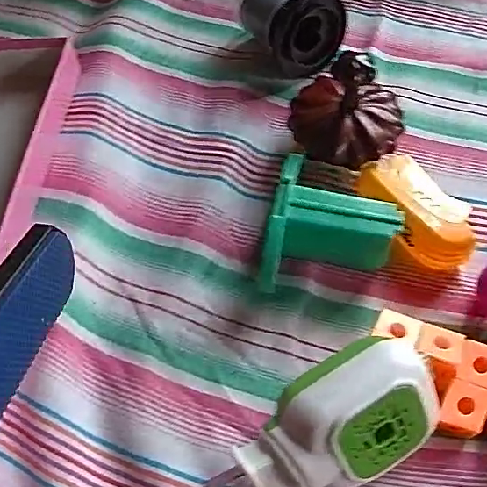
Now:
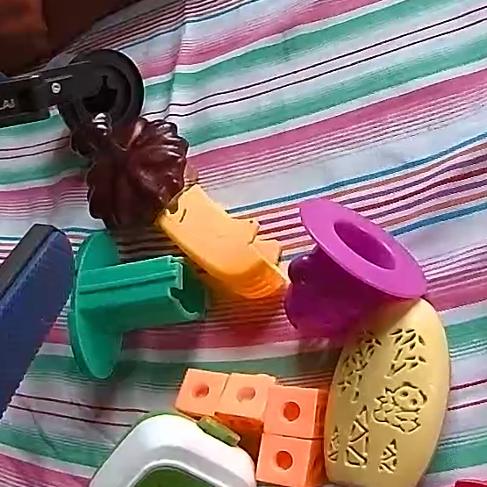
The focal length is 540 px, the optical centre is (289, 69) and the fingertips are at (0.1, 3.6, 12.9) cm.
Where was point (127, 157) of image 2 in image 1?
[357, 103]
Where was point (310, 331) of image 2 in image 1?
[483, 309]
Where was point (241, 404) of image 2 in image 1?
[439, 350]
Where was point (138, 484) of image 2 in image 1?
[379, 400]
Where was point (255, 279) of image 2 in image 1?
[456, 252]
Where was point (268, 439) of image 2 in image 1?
[458, 384]
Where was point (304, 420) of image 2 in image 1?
out of view
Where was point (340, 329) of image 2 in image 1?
out of view
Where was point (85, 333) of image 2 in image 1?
[280, 243]
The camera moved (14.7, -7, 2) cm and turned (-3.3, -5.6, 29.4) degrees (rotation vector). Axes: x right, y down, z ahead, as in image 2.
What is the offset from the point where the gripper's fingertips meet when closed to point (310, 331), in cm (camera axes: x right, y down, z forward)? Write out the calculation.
Same point in image 1: (483, 309)
Lens distortion: too large to triangulate
Depth by eye ≈ 19.1 cm
Right of the camera ≈ 0.8 cm
Down from the camera ≈ 10.1 cm
Offset = (right, down, depth) - fingertips = (0.8, 10.1, 19.1) - (0.1, 3.6, 12.9) = (0.7, 6.5, 6.2) cm
Would the fingertips close on that exact spot? no
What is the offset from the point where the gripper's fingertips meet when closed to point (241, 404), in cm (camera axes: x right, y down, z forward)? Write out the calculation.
Same point in image 1: (439, 350)
Lens distortion: too large to triangulate
Depth by eye ≈ 17.5 cm
Right of the camera ≈ -1.8 cm
Down from the camera ≈ 12.7 cm
Offset = (right, down, depth) - fingertips = (-1.8, 12.7, 17.5) - (0.1, 3.6, 12.9) = (-1.9, 9.1, 4.6) cm
Would the fingertips close on that exact spot? no
